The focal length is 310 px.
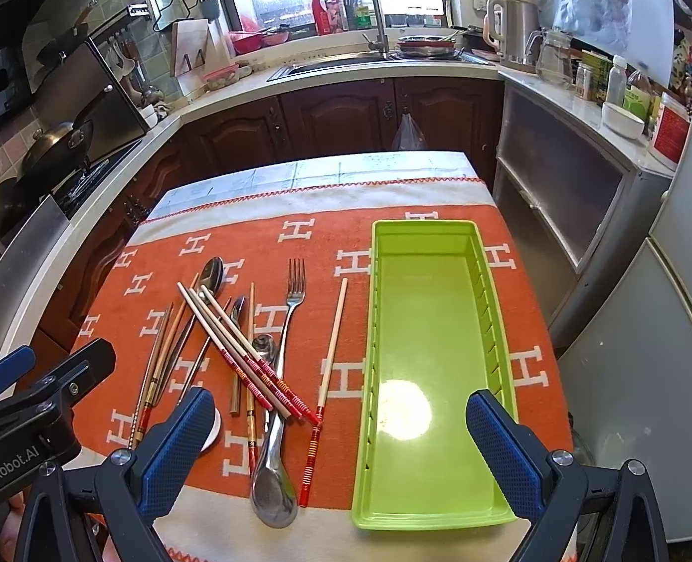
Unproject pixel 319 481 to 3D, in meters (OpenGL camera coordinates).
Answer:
(-0.022, -0.166, -0.215)

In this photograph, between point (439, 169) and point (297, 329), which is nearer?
point (297, 329)

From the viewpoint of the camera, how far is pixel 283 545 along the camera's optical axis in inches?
6.98

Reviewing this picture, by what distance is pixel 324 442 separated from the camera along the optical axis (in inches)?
9.37

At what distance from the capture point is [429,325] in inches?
11.79

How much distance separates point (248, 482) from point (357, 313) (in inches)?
7.99

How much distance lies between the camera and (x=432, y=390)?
0.254 metres

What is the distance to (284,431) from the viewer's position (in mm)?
247

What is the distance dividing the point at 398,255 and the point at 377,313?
0.098 m

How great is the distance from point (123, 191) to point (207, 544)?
77.3 cm

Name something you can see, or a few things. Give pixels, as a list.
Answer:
- white spoon (215, 428)

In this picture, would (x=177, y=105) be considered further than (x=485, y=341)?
Yes

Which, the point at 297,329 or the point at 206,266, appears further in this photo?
the point at 206,266

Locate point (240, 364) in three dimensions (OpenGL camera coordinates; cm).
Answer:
(-10.6, -8.3, -28.6)

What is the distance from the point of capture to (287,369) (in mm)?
290

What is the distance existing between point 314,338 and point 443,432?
0.519ft

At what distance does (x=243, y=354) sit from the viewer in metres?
0.295

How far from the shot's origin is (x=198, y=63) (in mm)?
952
